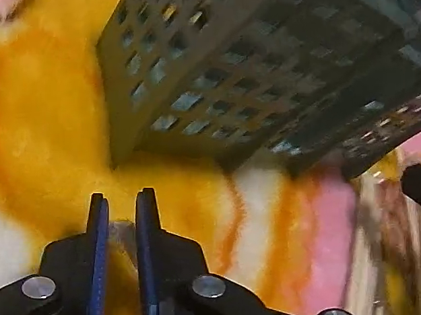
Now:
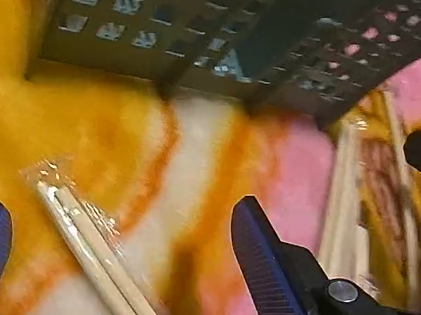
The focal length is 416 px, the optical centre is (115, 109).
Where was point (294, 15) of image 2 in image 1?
[342, 98]
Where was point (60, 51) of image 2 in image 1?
[149, 144]
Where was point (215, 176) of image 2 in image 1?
[273, 242]
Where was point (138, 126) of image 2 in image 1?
[212, 206]
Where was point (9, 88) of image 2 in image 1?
[104, 183]
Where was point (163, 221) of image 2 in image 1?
hidden
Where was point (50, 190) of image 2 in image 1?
hidden
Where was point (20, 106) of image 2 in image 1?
[114, 199]
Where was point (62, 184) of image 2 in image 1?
hidden
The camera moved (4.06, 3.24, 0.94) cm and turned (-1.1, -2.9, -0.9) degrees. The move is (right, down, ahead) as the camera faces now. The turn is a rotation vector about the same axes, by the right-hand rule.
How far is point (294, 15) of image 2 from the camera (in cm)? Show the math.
Same point in image 1: (342, 98)
Lens distortion: too large to triangulate
Depth by eye ≈ 15.8 cm
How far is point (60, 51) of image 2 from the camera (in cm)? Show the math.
Same point in image 1: (149, 144)
Lens distortion: small
Corrected for the turn = (149, 144) rotated by (1.1, 2.9, 0.9) degrees = (170, 137)
Parallax in x = 170 - 60 = 110 px
Pixels from centre = 170 - 115 = 55 px
Depth = (focal length * move right - pixels from centre * move ahead) / parallax = (416 * 4.06 - 55 * 0.94) / 110 = (1688.96 - 51.7) / 110 = 1637.26 / 110 = 14.9 cm
